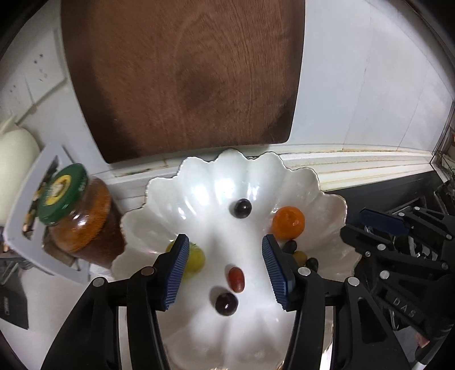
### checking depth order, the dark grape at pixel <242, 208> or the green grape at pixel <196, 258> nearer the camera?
the green grape

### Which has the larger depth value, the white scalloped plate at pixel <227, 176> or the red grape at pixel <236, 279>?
the white scalloped plate

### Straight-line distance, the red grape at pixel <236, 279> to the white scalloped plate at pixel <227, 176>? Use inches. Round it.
roughly 6 inches

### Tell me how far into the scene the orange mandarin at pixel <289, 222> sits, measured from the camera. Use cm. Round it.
roughly 21 centimetres

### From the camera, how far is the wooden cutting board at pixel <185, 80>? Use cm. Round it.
roughly 15 centimetres

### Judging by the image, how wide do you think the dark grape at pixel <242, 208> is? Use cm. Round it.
roughly 3 centimetres

